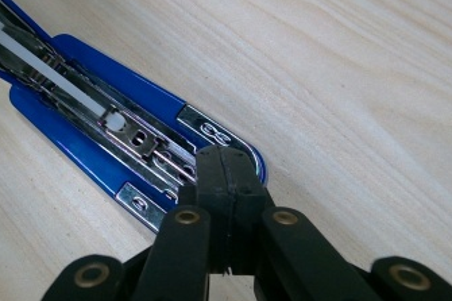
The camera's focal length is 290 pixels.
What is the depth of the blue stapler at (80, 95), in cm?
14.5
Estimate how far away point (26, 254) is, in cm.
14.1
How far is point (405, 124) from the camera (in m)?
0.14
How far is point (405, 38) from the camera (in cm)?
14.6
